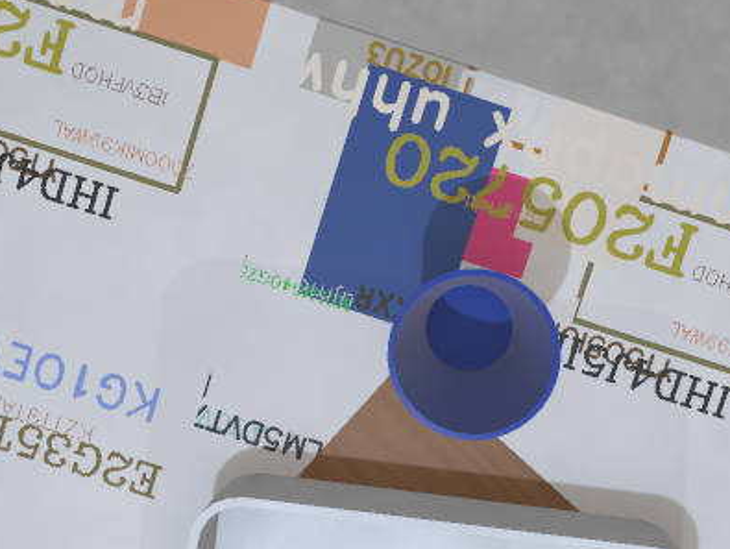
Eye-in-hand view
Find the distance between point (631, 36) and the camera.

133.8 centimetres

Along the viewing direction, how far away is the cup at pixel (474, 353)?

53.6 centimetres

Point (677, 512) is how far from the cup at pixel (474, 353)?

15.5 centimetres

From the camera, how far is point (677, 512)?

53.4 centimetres

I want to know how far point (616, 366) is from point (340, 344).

16.3 centimetres

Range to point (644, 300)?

52.9 centimetres

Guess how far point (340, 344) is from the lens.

54.7 centimetres

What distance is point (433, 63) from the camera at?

53.2 centimetres

